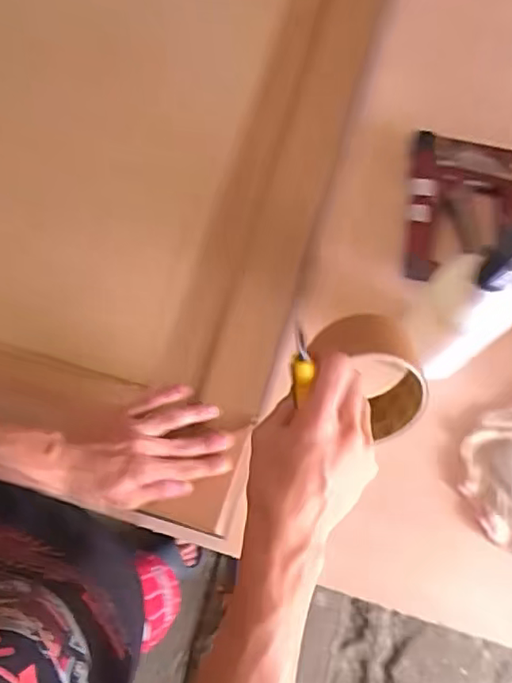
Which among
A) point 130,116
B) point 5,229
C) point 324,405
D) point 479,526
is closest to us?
point 324,405

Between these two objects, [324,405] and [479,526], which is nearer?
[324,405]

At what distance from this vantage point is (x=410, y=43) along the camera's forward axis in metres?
0.877

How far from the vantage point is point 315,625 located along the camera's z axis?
1.319 meters

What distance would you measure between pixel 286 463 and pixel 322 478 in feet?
0.080

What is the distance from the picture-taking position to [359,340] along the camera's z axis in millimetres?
458

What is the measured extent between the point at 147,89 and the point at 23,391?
392 mm

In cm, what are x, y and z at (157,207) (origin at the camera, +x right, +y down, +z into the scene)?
(-10.0, -13.0, 65.6)

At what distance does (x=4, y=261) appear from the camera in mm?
664

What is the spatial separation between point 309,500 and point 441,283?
0.239 m

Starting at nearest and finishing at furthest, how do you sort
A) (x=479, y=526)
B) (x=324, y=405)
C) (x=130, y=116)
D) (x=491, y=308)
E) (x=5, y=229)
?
(x=324, y=405) < (x=491, y=308) < (x=479, y=526) < (x=5, y=229) < (x=130, y=116)

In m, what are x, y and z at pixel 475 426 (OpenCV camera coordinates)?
(0.222, 0.090, 0.632)

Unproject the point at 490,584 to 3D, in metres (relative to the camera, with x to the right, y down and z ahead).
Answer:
(0.229, 0.239, 0.586)

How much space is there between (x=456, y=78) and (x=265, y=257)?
0.433 metres

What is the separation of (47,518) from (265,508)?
0.914 feet

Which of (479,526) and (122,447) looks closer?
(122,447)

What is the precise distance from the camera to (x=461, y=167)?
708 mm

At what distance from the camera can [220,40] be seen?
31.68 inches

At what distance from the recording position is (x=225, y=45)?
0.805 meters

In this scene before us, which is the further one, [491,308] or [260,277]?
[260,277]

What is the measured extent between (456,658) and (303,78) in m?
1.184

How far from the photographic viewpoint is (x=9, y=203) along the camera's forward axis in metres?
0.681

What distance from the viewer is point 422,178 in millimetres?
715
